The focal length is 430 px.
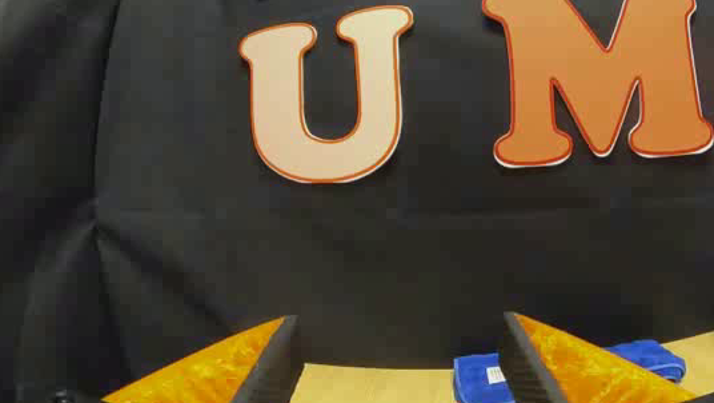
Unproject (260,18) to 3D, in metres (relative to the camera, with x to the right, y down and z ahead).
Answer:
(-0.183, -0.367, 0.689)

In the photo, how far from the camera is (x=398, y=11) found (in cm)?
62.7

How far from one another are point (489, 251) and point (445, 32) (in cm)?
40.1

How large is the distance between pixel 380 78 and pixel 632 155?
0.42m

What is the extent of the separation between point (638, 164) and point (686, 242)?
16.5 cm

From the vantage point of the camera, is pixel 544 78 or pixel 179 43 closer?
pixel 544 78

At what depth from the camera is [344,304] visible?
0.71 m

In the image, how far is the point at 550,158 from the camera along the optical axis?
0.59 m

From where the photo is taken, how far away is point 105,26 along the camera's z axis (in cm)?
68.8

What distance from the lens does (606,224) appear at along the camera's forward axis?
0.57m

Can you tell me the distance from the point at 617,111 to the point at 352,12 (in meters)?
0.47

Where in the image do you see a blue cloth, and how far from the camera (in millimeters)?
[484, 383], 567 millimeters

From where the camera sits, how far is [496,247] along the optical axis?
2.087ft

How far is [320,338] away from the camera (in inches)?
28.48

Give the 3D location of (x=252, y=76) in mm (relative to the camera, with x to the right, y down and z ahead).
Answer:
(-186, -239, 696)

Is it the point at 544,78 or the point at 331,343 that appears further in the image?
the point at 331,343

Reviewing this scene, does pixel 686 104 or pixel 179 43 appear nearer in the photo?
pixel 686 104

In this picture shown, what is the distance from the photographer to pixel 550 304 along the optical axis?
619 mm
